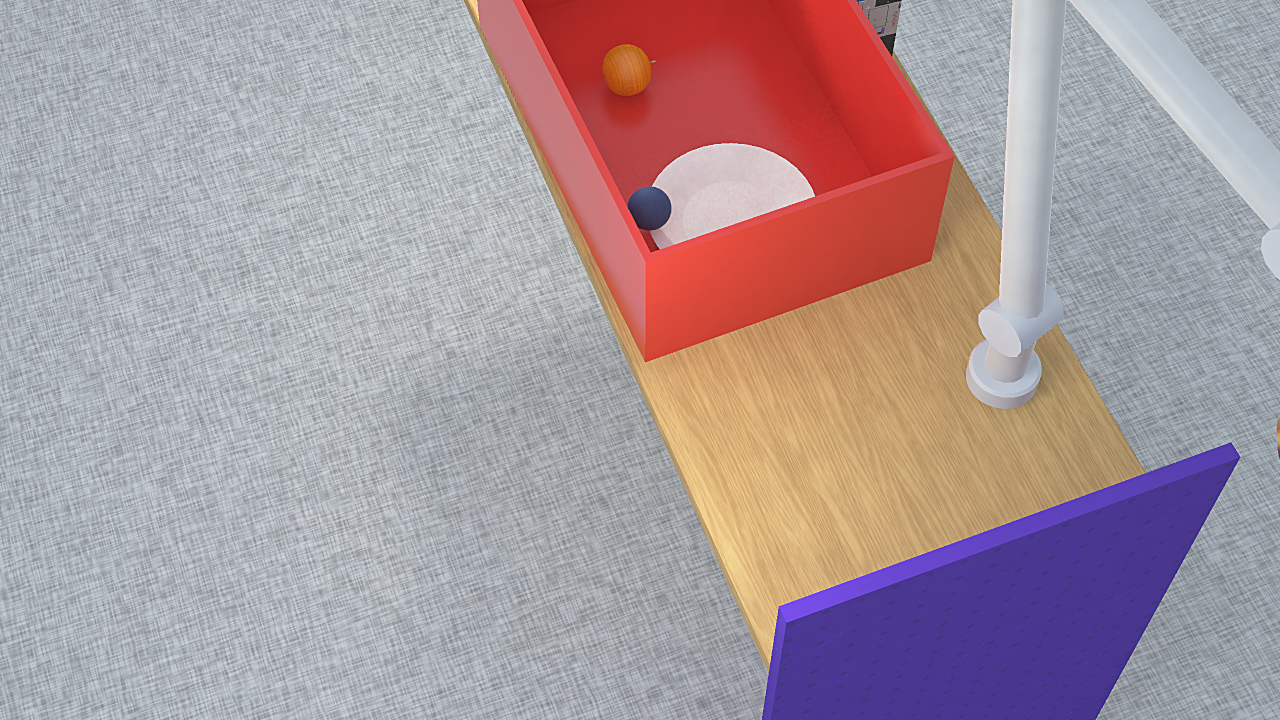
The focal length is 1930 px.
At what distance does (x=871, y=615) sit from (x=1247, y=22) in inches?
76.23

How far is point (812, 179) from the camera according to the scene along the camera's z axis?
2556mm

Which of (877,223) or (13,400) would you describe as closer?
(877,223)

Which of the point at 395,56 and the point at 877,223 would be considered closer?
the point at 877,223

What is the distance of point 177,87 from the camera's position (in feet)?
11.411

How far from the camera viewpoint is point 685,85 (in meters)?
2.640

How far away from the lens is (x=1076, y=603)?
231.3cm

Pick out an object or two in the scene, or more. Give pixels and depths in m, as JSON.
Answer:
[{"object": "ball", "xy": [650, 208], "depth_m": 2.438}]

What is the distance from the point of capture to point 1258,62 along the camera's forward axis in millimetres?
3511

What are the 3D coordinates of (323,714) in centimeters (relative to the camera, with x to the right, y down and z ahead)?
(-46.8, 52.4, 285.3)

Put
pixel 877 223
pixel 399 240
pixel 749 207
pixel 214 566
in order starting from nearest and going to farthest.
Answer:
pixel 877 223 < pixel 749 207 < pixel 214 566 < pixel 399 240

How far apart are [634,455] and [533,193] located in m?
0.548

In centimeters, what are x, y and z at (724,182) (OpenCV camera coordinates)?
(11.2, -23.4, 254.8)

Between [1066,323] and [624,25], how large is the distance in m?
0.985

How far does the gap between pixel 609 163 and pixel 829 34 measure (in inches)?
13.21

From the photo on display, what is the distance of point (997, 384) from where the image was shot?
2353mm

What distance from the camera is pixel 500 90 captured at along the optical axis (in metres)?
3.475

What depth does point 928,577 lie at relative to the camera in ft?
6.742
